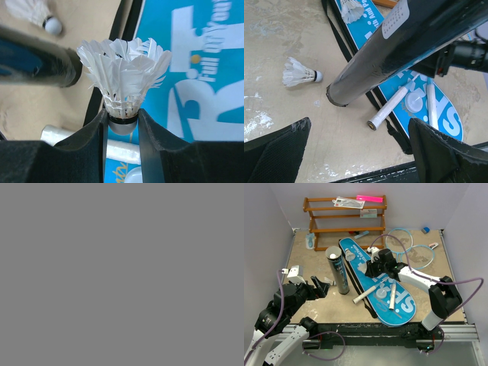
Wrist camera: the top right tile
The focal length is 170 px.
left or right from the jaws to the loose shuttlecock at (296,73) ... Left.
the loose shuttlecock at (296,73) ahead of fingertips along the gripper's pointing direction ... 179 millimetres.
